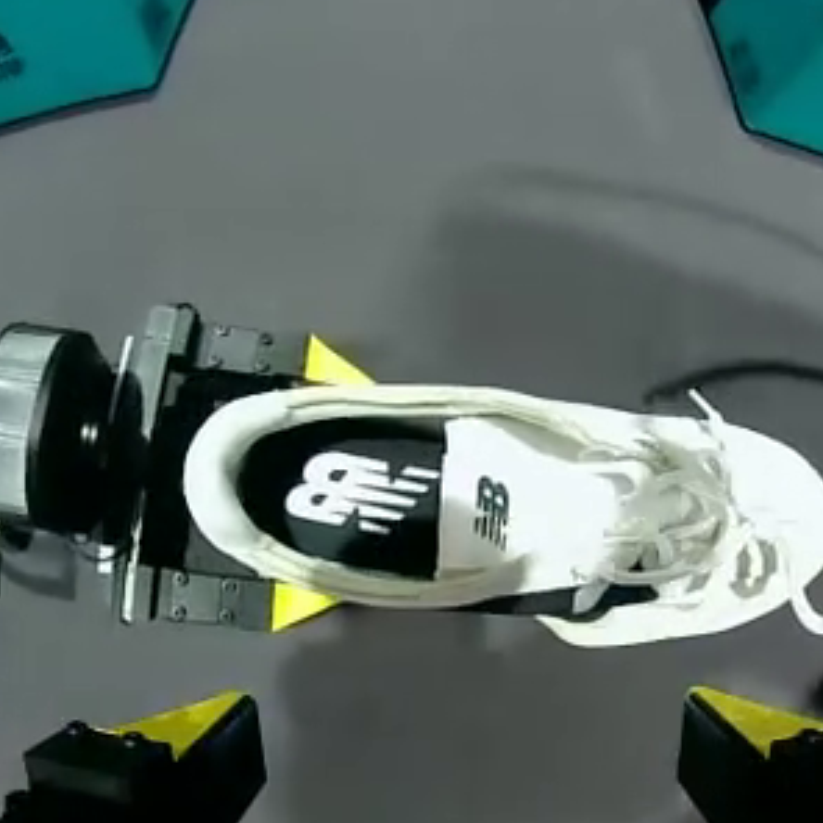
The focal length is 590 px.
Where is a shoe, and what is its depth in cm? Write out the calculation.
Location: (621, 529)
Edges: (515, 610), (523, 396)
Apparent span = √((523 − 515)² + (610 − 396)²) = 214 px
True span ≈ 7.7 cm
Depth = focal length × true span ÷ apparent span = 590 × 7.7 ÷ 214 = 21.2 cm
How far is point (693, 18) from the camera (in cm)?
32.6
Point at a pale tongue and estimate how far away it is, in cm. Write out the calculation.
Location: (560, 510)
Edges: (444, 491), (610, 527)
Apparent span = √((610 − 444)² + (527 − 491)²) = 170 px
True span ≈ 6.3 cm
Depth = focal length × true span ÷ apparent span = 590 × 6.3 ÷ 170 = 21.9 cm
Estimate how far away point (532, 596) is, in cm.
21.2
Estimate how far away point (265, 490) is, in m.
0.236
